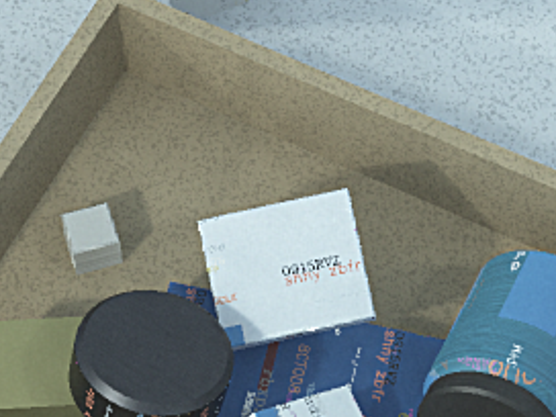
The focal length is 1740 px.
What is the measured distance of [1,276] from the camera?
1.03 m

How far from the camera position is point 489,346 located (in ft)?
2.98

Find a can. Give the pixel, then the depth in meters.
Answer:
[150,366], 0.908 meters

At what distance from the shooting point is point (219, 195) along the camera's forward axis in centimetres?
106.4

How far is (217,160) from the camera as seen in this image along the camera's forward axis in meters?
1.08

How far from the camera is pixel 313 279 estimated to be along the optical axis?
958 mm

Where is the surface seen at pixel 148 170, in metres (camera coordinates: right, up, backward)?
(-0.080, 0.023, -1.072)

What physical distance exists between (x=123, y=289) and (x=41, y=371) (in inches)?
3.99

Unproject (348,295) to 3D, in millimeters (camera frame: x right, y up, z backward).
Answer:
(39, -48, -955)

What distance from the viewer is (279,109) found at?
1058 millimetres

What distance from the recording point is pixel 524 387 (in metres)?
0.90

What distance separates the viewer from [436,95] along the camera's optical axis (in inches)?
43.64
